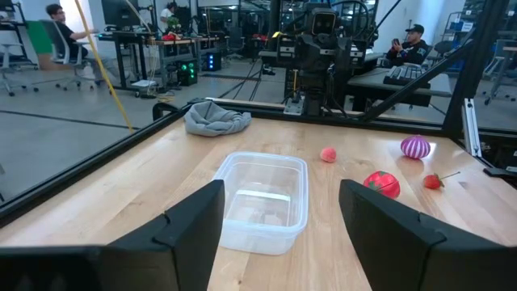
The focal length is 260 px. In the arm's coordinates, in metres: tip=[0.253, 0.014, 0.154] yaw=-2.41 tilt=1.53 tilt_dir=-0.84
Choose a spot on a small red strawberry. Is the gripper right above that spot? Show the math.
Small red strawberry: at (433, 183)
Going straight down, the gripper lands: below the image
Offset right in the image ≈ 0.290 m
Offset up in the image ≈ 0.291 m
Image right, in the arm's axes = (cos(yaw), sin(yaw)) = (cos(-2.41), sin(-2.41)) = (-0.744, -0.668)
Image up, in the arm's axes = (-sin(yaw), cos(yaw)) = (0.668, -0.744)
Move = offset right * image right + offset up * image up = 0.290 * (-0.744, -0.668) + 0.291 * (0.668, -0.744) = (-0.021, -0.410) m
Target = tip + move = (0.253, 0.014) + (-0.021, -0.410) = (0.232, -0.396) m
Distance to move = sqrt((-0.021)^2 + (-0.410)^2) = 0.411 m
Lined up (within 0.02 m)? 0.411 >= 0.02, so no
